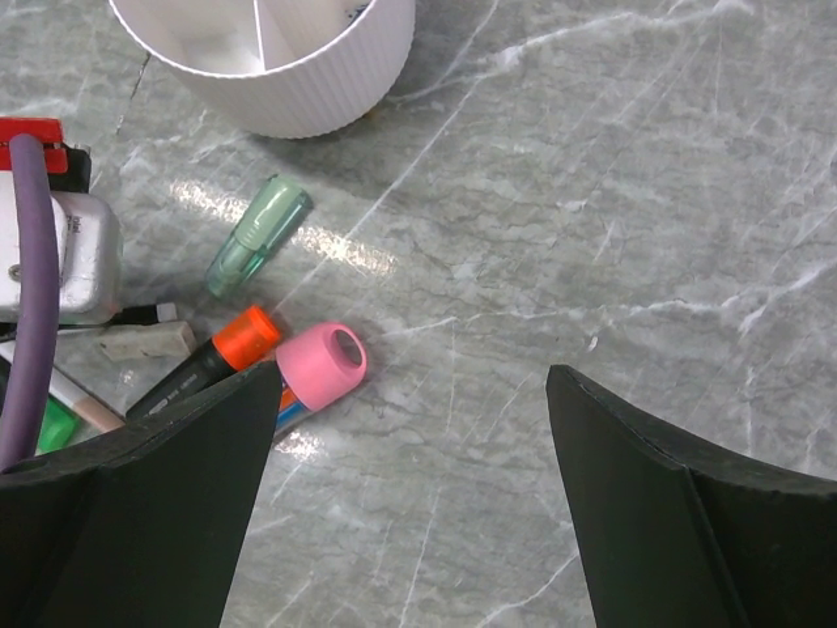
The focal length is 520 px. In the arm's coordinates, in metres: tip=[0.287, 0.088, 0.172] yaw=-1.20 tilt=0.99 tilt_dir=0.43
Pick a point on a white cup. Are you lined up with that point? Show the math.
White cup: at (292, 68)
Going straight down, the gripper lands at: (448, 370)
Offset right in the picture ≈ -0.063 m
Offset up in the picture ≈ 0.137 m
Picture right, in the arm's axes = (cos(yaw), sin(yaw)) = (cos(-1.20), sin(-1.20)) = (0.362, -0.932)
Picture up, in the arm's axes = (-sin(yaw), cos(yaw)) = (0.932, 0.362)
Move = offset right × picture right + offset up × picture up = -0.063 × (0.362, -0.932) + 0.137 × (0.932, 0.362) = (0.105, 0.108) m
New position = tip + move = (0.287, 0.088) + (0.105, 0.108) = (0.392, 0.196) m
Distance to move = √(0.105² + 0.108²) = 0.151 m
Lined up (within 0.02 m)? 0.151 ≥ 0.02, so no
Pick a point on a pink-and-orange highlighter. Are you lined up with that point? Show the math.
Pink-and-orange highlighter: at (321, 373)
Going straight down, the gripper lands at: (448, 370)
Offset right in the picture ≈ -0.065 m
Offset up in the picture ≈ -0.001 m
Picture right, in the arm's axes = (cos(yaw), sin(yaw)) = (cos(-1.20), sin(-1.20)) = (0.362, -0.932)
Picture up, in the arm's axes = (-sin(yaw), cos(yaw)) = (0.932, 0.362)
Move = offset right × picture right + offset up × picture up = -0.065 × (0.362, -0.932) + (-0.001) × (0.932, 0.362) = (-0.024, 0.060) m
New position = tip + move = (0.287, 0.088) + (-0.024, 0.060) = (0.263, 0.148) m
Distance to move = √((-0.024)² + 0.060²) = 0.065 m
Lined up (within 0.02 m)? 0.065 ≥ 0.02, so no
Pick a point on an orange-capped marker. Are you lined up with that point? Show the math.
Orange-capped marker: at (242, 343)
Going straight down, the gripper lands at: (448, 370)
Offset right in the picture ≈ -0.120 m
Offset up in the picture ≈ 0.017 m
Picture right, in the arm's axes = (cos(yaw), sin(yaw)) = (cos(-1.20), sin(-1.20)) = (0.362, -0.932)
Picture up, in the arm's axes = (-sin(yaw), cos(yaw)) = (0.932, 0.362)
Move = offset right × picture right + offset up × picture up = -0.120 × (0.362, -0.932) + 0.017 × (0.932, 0.362) = (-0.028, 0.118) m
New position = tip + move = (0.287, 0.088) + (-0.028, 0.118) = (0.259, 0.206) m
Distance to move = √((-0.028)² + 0.118²) = 0.121 m
Lined up (within 0.02 m)? 0.121 ≥ 0.02, so no
